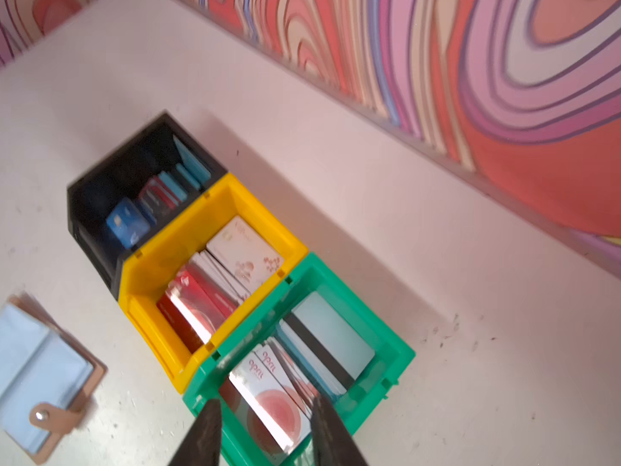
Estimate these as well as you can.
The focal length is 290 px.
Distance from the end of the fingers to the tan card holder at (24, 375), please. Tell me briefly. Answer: Close to 14.5 inches.
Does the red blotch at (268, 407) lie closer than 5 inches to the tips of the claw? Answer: No
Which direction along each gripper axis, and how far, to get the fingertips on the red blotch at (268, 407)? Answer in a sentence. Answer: The hand-frame displacement from the fingertips to the red blotch at (268, 407) is 0.1 inches right, 6.7 inches down and 5.0 inches forward.
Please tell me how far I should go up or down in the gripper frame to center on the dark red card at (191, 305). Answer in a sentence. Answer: The up/down move of the end effector in its own frame that lines it up with the dark red card at (191, 305) is 4.4 inches down.
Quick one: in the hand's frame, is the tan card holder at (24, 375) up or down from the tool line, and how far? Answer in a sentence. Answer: In the gripper's own frame, the vertical correction needed to align with the tan card holder at (24, 375) is 7.0 inches down.
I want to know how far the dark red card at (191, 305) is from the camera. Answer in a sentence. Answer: Its depth is about 12.9 inches.
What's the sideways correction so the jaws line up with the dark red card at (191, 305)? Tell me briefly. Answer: Roughly 3.3 inches left for the dark red card at (191, 305).
